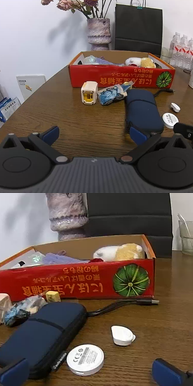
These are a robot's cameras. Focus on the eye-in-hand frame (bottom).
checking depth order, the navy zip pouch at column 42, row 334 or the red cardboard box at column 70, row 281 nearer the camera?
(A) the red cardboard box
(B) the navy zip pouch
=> B
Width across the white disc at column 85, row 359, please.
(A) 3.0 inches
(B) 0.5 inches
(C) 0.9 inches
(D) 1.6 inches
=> D
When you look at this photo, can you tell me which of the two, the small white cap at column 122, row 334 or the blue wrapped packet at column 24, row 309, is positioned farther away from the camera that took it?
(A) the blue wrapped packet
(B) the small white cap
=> A
